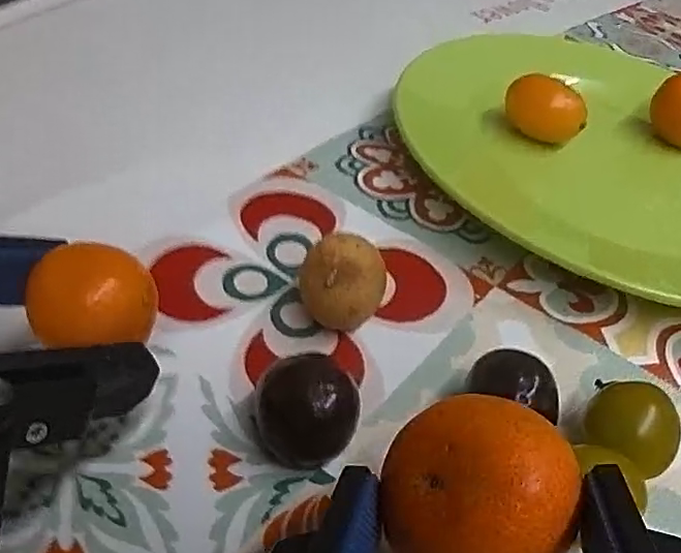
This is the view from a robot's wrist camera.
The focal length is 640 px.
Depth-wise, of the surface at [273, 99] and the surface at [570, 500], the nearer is the surface at [570, 500].
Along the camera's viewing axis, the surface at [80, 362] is 122 mm out.
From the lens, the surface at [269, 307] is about 198 mm away.
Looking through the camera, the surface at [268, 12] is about 383 mm away.
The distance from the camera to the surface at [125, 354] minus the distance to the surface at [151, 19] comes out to -236 mm.
